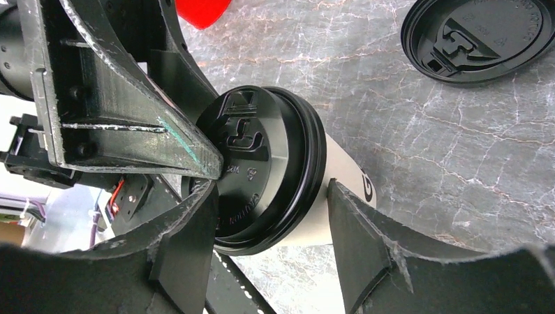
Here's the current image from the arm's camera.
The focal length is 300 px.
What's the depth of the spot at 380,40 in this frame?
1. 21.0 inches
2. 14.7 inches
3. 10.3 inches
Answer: 3
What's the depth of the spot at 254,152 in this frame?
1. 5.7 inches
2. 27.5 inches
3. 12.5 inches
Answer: 1
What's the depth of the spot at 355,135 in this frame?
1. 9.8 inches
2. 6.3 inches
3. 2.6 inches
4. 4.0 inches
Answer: 1
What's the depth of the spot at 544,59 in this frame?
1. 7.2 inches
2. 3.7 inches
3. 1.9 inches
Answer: 1
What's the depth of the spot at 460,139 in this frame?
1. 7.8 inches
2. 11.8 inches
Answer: 1
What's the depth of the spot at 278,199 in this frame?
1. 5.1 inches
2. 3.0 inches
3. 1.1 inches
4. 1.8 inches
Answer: 1
